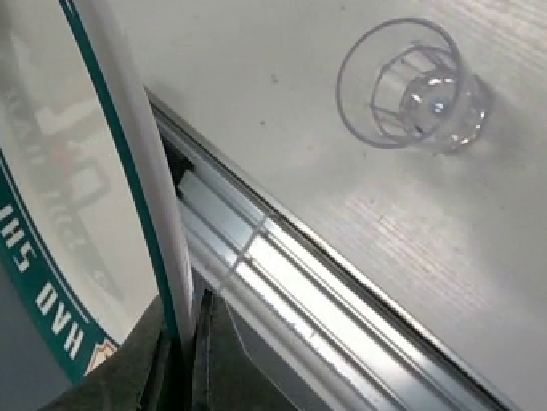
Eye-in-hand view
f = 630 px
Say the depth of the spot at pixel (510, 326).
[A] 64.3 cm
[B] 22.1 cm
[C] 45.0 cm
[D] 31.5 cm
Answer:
C
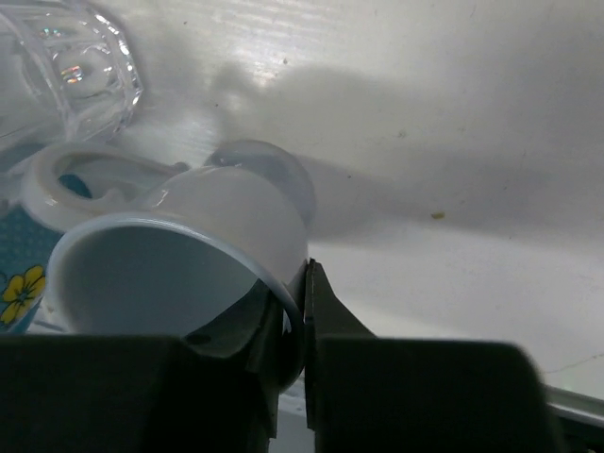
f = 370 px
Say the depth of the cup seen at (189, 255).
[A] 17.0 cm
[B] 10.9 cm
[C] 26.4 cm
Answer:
A
